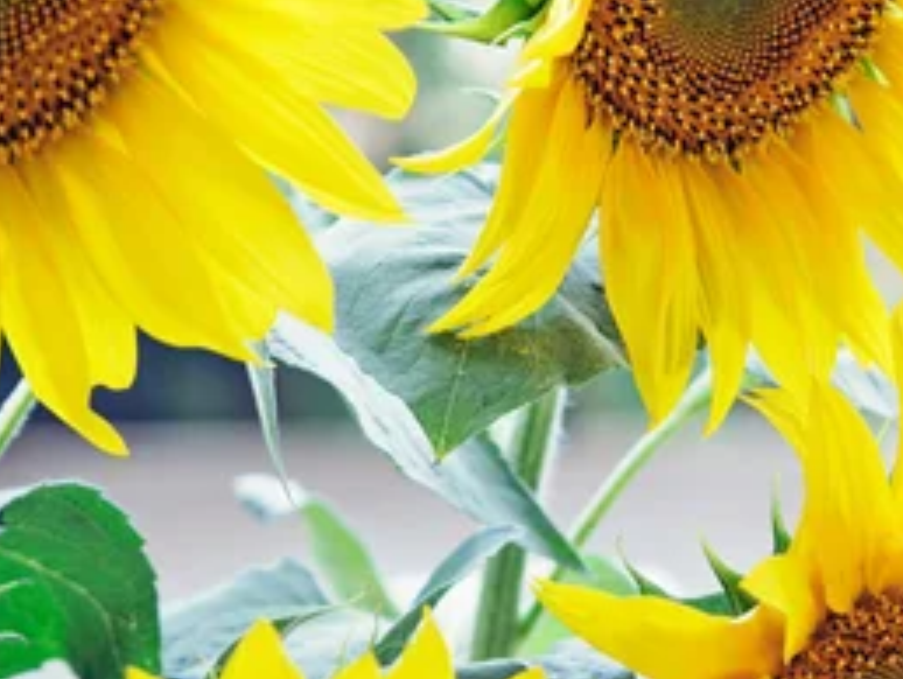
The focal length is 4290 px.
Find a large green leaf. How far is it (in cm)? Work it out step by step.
Pixel: (428, 292)
Edges: (323, 246), (586, 383)
Span in pixels = √((586 − 323)² + (383 − 246)²) = 297 px
Real span ≈ 4.9 cm
Depth = focal length × real span / span in pixels = 4290 × 4.9 / 297 = 70.8 cm
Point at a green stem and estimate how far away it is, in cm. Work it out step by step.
Pixel: (628, 474)
Edges: (516, 642), (705, 372)
Span in pixels = √((705 − 516)² + (642 − 372)²) = 330 px
Real span ≈ 5.8 cm
Depth = focal length × real span / span in pixels = 4290 × 5.8 / 330 = 75.4 cm
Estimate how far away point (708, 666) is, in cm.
70.5
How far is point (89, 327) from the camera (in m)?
0.697
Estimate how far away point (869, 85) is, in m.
0.731
